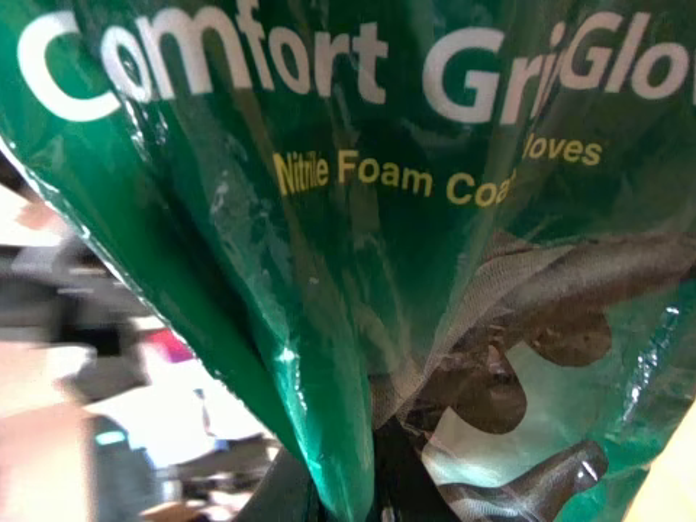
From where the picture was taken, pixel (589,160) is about 3.0in away.
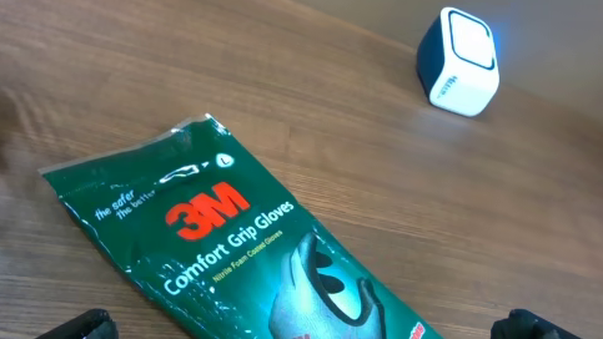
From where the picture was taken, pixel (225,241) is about 10.2in away.
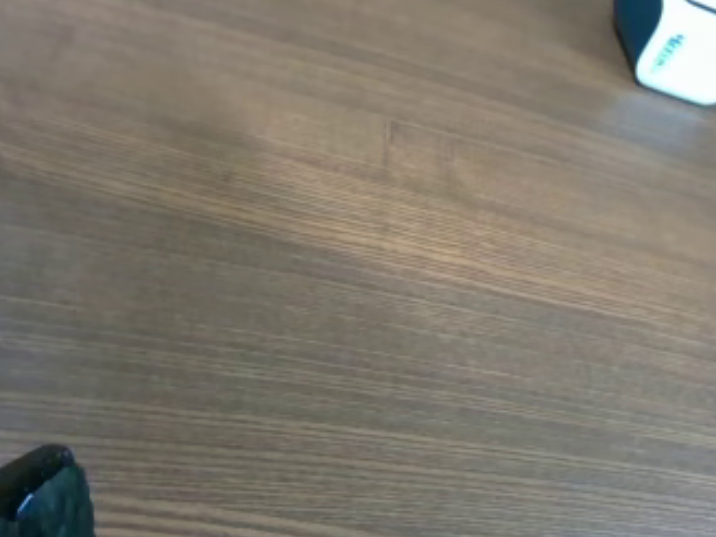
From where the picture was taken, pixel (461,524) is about 10.3in away.
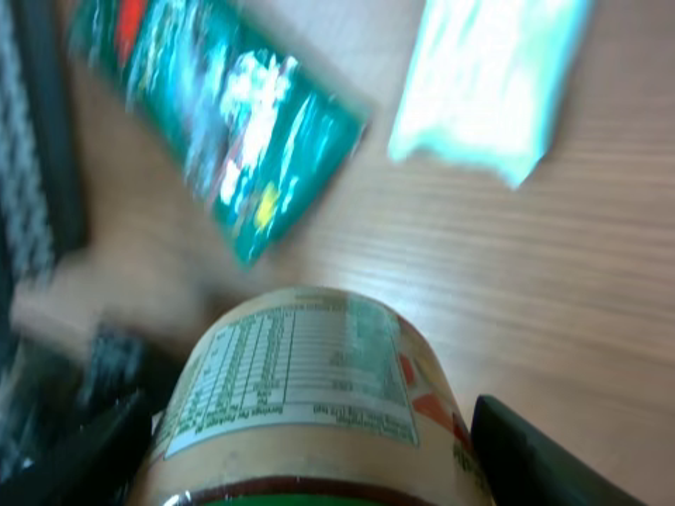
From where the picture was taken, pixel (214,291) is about 16.1in away.
